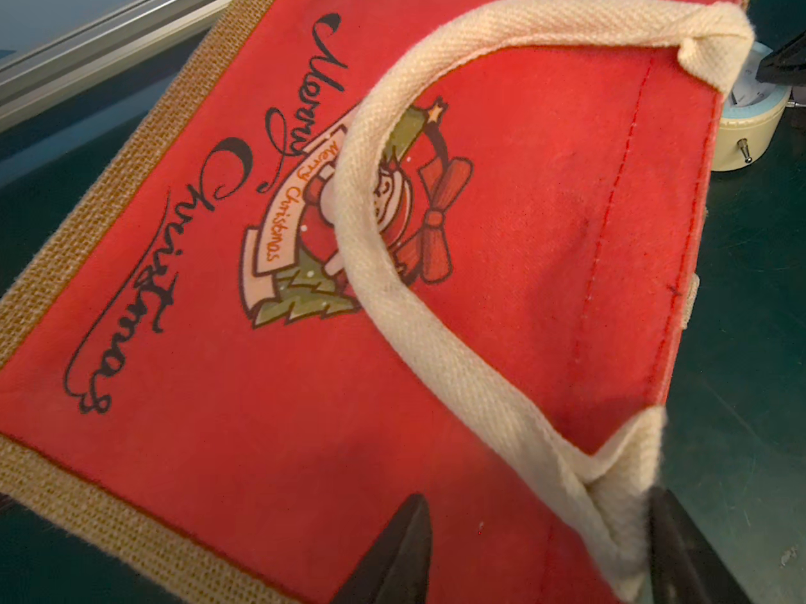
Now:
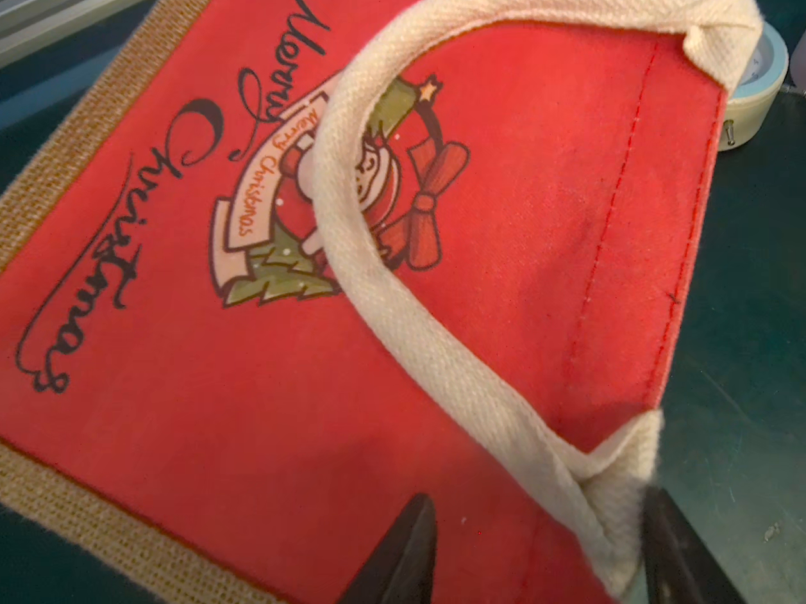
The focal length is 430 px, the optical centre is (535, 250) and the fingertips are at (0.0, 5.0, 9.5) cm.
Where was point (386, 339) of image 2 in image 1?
[402, 351]
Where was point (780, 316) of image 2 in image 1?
[791, 336]
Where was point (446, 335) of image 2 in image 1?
[458, 344]
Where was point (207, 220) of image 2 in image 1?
[238, 247]
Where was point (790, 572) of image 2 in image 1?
out of view
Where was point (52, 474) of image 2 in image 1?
[96, 491]
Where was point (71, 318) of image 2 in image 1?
[114, 344]
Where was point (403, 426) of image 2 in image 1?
[419, 435]
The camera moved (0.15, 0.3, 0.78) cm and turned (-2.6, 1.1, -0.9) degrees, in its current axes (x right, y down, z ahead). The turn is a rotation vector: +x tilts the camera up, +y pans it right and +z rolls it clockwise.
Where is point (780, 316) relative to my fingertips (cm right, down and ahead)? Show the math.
Match in image 1: (791, 336)
Lens distortion: small
With the camera's turn undone = (791, 336) rotated by (2.6, -1.1, 0.9) degrees = (777, 319)
Parallax in x = 777 - 780 = -3 px, too small to triangulate
Estimated depth ≈ 28.5 cm
Right of the camera ≈ 16.2 cm
Down from the camera ≈ 4.0 cm
Offset = (right, down, depth) - fingertips = (16.2, 4.0, 28.5) - (0.0, 5.0, 9.5) = (16.2, -1.0, 19.0) cm
Between the fingers? no
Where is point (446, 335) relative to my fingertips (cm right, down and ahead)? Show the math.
Match in image 1: (458, 344)
Lens distortion: small, but non-square pixels can throw off triangulation
Estimated depth ≈ 12.6 cm
Right of the camera ≈ -2.6 cm
Down from the camera ≈ 2.3 cm
Offset = (right, down, depth) - fingertips = (-2.6, 2.3, 12.6) - (0.0, 5.0, 9.5) = (-2.6, -2.7, 3.1) cm
Between the fingers? no
